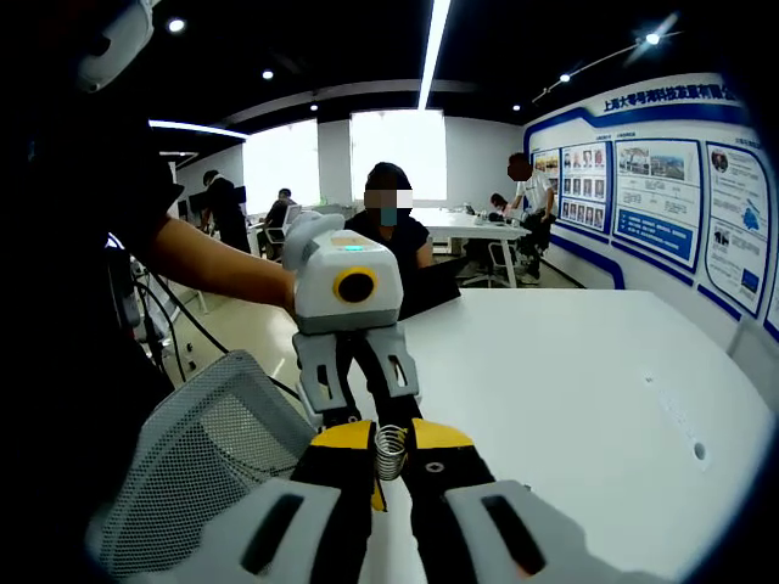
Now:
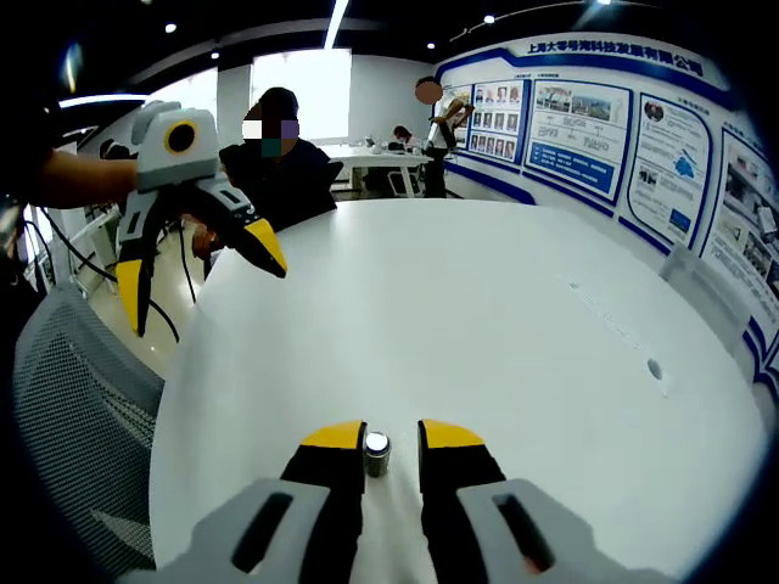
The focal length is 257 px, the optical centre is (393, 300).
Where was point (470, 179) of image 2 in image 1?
[563, 249]
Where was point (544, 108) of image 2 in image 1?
[627, 172]
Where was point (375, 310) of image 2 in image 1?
[506, 405]
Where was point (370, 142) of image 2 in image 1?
[470, 210]
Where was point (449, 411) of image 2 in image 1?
[551, 480]
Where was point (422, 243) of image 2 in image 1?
[537, 343]
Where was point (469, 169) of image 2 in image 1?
[562, 239]
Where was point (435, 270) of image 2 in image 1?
[547, 370]
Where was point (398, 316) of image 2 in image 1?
[522, 410]
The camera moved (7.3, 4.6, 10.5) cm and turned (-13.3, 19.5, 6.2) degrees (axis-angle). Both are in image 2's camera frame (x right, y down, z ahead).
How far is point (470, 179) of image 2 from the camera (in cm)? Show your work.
In image 1: (563, 249)
Lens distortion: too large to triangulate
Estimated depth ≈ 331.0 cm
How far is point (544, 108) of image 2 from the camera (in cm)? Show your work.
In image 1: (627, 172)
Lens distortion: too large to triangulate
Estimated depth ≈ 169.0 cm
